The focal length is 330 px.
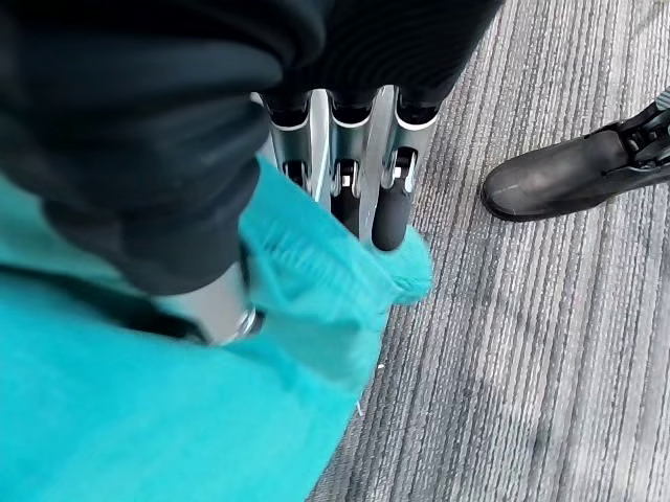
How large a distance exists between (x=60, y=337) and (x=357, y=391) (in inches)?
4.00

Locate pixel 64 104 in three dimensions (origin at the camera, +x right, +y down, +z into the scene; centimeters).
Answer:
(-3.2, -2.0, 4.1)

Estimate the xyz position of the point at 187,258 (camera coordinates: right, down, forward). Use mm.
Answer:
(-27, -2, 68)

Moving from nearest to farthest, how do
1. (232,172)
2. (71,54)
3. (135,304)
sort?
(71,54) < (232,172) < (135,304)

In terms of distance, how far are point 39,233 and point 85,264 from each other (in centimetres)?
1.2

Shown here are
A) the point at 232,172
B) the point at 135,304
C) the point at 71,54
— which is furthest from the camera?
the point at 135,304

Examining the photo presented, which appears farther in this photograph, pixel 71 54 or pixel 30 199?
pixel 30 199

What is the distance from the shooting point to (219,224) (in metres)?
0.07

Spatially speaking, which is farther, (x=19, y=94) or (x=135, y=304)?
(x=135, y=304)

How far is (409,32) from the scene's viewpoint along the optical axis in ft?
0.21

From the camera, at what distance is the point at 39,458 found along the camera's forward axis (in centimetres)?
7.3

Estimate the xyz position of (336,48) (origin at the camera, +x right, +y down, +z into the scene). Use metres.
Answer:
(0.004, -0.045, 0.068)

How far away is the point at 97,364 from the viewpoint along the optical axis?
7.8cm

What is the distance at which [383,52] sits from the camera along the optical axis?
69 millimetres

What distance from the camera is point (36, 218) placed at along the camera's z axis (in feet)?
0.23

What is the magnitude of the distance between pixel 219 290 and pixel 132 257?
0.02 m

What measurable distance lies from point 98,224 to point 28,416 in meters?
0.05

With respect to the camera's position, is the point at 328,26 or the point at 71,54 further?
the point at 328,26

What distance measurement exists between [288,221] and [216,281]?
26 millimetres

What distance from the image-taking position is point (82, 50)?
3.8 centimetres

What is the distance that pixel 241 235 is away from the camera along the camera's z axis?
0.09 metres

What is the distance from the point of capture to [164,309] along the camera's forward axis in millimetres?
84
